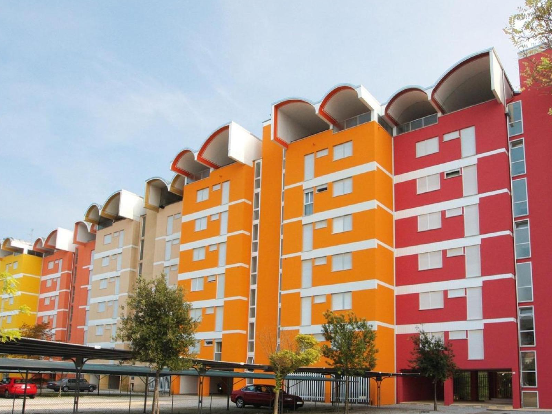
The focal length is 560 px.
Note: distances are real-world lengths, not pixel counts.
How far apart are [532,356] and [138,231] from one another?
138 feet

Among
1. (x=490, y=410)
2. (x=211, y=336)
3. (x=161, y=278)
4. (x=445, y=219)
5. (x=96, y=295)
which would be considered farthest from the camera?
(x=96, y=295)

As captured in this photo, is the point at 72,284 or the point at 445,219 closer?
the point at 445,219

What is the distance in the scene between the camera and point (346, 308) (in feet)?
130

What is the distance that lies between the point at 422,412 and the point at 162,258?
3353cm

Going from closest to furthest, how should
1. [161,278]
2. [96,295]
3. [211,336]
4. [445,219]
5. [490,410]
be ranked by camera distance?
[161,278] < [490,410] < [445,219] < [211,336] < [96,295]

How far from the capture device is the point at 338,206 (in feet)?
139

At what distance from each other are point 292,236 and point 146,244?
2175 centimetres

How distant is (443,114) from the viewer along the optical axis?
135 ft

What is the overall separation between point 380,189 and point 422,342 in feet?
39.8

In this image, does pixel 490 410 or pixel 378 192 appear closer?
pixel 490 410

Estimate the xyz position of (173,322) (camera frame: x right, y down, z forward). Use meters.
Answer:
(-3.45, 3.89, 19.07)

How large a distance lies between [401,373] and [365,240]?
939cm

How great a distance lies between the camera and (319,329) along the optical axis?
4102 cm

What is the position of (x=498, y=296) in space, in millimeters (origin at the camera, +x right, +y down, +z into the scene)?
(14145, 5720, 35175)

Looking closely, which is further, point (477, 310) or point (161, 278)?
point (477, 310)

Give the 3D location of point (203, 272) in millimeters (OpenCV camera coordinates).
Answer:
(-6424, 5806, 50473)

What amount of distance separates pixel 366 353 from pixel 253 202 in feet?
80.1

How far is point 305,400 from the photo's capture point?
41.5 meters

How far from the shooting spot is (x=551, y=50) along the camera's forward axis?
35.7 feet

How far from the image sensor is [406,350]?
128 ft

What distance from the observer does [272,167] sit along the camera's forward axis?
4930cm

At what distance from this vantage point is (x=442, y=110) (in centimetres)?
4092
